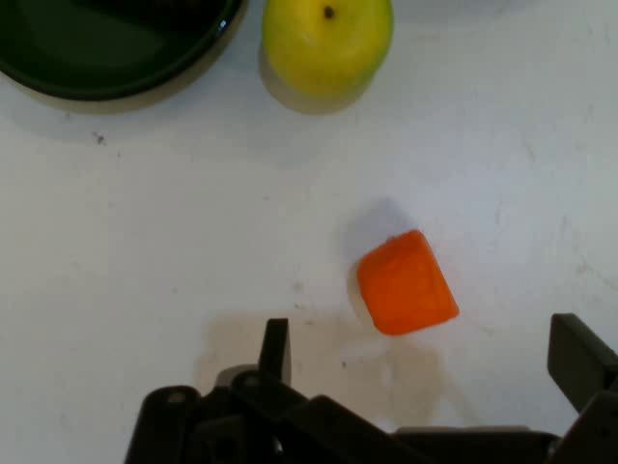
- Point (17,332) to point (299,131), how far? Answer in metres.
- 0.249 metres.
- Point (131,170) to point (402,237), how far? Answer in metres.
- 0.199 metres.
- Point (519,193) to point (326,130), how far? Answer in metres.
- 0.136 metres.
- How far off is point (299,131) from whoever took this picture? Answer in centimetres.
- 40.9 centimetres.
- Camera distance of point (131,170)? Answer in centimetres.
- 42.2 centimetres.
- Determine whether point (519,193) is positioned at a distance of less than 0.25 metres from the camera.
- Nope.
